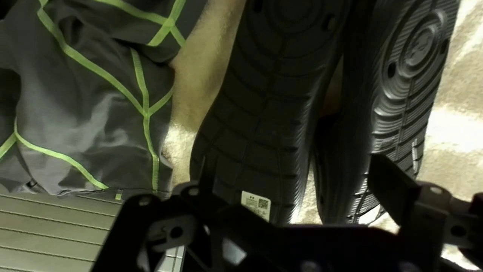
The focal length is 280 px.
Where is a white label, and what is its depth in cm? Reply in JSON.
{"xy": [255, 202], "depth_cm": 24.2}
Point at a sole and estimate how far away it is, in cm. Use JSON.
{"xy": [255, 133], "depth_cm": 22.9}
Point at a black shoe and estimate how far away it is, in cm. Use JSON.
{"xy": [400, 32], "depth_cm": 16.7}
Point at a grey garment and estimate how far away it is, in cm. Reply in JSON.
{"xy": [88, 49], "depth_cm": 23.1}
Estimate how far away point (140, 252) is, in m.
0.082
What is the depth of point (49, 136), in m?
0.263
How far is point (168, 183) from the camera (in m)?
0.336
